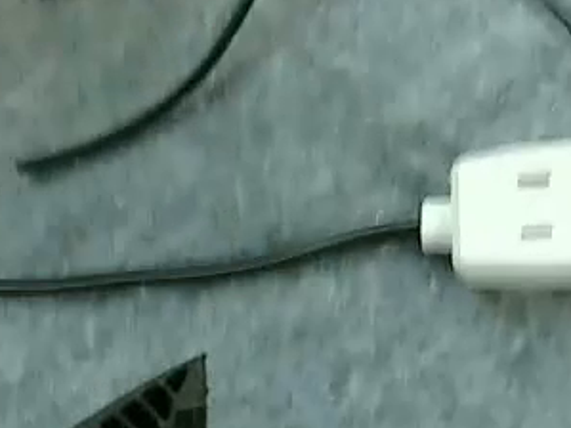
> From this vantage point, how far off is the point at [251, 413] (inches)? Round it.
8 in
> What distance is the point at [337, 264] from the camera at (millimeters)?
213 mm
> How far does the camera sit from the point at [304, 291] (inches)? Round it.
8 in
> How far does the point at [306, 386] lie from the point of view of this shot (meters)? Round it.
0.20 m
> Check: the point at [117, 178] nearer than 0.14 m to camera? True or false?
false
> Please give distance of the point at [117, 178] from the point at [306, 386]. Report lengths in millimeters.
79 mm
